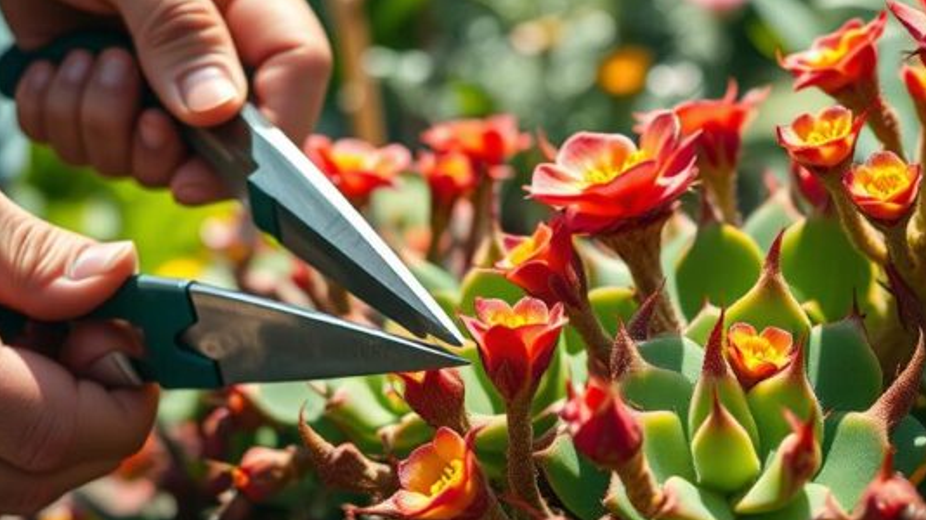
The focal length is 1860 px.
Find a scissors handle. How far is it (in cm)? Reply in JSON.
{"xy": [103, 39], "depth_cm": 77.3}
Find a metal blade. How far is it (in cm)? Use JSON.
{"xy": [295, 344], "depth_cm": 62.6}
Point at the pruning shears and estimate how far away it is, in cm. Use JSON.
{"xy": [247, 319], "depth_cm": 63.2}
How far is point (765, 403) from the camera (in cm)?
53.8
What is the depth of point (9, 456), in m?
0.630
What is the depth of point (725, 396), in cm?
53.4
